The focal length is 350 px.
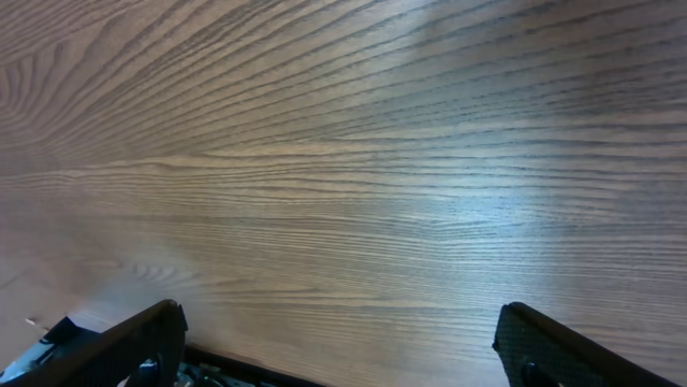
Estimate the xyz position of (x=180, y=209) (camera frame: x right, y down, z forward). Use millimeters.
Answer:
(-174, 19, 379)

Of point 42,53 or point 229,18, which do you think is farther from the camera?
point 42,53

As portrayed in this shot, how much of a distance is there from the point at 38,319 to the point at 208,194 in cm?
81.0

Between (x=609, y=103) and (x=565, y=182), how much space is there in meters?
0.048

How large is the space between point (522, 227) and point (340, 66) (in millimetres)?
157

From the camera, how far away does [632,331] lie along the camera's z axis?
23.9 cm

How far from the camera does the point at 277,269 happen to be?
0.369m

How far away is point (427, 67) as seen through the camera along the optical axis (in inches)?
7.74

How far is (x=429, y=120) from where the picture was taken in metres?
0.213

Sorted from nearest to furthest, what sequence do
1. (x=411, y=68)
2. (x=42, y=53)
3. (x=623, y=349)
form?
(x=411, y=68) < (x=623, y=349) < (x=42, y=53)

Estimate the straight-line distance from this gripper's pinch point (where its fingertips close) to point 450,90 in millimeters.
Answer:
153

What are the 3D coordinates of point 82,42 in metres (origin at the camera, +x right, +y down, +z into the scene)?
(-0.222, -0.129, 0.297)

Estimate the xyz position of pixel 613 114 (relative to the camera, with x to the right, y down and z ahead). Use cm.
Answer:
(13.8, -3.9, 17.4)

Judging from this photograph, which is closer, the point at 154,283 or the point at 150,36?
the point at 150,36

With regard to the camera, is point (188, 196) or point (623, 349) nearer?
point (623, 349)

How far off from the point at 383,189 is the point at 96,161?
0.343m

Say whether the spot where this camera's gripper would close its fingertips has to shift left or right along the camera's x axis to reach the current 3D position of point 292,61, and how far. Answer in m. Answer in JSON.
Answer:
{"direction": "left", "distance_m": 0.031}

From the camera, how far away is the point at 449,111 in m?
0.206

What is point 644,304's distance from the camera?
22.4 centimetres

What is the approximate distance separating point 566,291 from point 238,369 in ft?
1.648

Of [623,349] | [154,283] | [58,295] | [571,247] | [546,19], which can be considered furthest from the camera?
[58,295]

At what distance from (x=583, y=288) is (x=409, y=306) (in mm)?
138

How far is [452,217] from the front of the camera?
246 mm

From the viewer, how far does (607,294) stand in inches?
9.08

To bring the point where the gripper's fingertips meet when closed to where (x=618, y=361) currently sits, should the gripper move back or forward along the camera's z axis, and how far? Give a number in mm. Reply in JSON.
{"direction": "back", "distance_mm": 34}

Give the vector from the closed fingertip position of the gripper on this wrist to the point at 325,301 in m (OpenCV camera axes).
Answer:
(-0.015, 0.080, 0.272)

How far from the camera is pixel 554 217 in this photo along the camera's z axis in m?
0.216
